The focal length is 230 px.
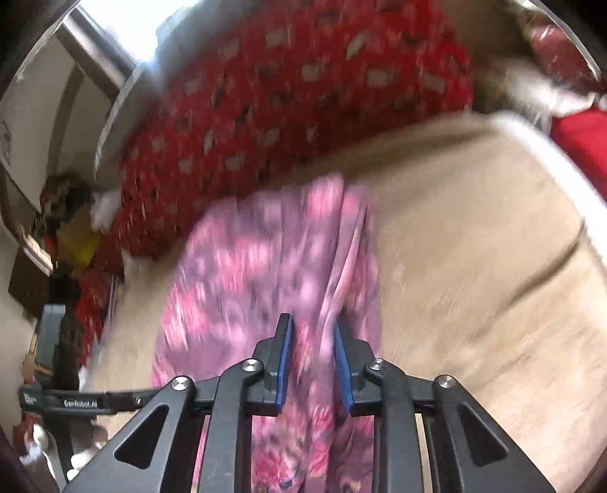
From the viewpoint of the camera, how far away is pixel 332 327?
0.113 m

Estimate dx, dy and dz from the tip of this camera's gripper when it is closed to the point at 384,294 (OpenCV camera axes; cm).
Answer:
(5.0, -1.3, 1.5)

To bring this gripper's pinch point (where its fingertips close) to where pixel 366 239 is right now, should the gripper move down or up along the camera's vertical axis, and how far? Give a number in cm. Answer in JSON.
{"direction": "up", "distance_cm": 4.9}

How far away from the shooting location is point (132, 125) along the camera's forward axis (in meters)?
0.296

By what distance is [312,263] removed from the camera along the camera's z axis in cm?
14.1

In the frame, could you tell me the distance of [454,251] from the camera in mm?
127

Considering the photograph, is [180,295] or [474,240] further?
[180,295]

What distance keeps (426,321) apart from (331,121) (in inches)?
11.77

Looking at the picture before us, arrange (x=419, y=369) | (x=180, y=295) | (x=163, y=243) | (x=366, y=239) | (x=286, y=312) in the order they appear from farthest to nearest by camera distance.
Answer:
(x=163, y=243)
(x=180, y=295)
(x=366, y=239)
(x=286, y=312)
(x=419, y=369)

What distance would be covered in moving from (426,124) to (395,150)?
5.7 cm

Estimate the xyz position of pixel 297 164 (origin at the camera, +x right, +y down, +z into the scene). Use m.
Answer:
(-0.014, -0.153, 0.361)

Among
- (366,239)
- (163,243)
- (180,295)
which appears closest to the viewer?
(366,239)

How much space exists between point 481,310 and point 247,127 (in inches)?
14.56

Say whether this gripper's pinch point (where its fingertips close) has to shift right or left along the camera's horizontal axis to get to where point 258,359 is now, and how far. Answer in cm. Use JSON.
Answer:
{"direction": "left", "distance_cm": 1.9}

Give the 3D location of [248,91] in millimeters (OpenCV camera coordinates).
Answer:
(-84, -243, 270)

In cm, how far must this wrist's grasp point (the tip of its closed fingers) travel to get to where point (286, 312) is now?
1.4

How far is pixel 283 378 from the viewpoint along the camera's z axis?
3.04 inches

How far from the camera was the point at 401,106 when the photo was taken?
0.858 ft

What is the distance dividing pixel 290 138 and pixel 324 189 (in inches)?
8.15

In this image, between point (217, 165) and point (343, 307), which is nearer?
point (343, 307)

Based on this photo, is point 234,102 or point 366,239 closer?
point 366,239

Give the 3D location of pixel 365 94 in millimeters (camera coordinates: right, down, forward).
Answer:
(83, -228, 259)

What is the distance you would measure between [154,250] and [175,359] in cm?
55.4

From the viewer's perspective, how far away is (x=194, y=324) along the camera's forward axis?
164 mm

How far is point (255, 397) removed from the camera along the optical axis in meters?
0.066

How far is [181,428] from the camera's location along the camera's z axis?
0.048 meters

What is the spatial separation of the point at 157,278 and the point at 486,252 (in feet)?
1.670
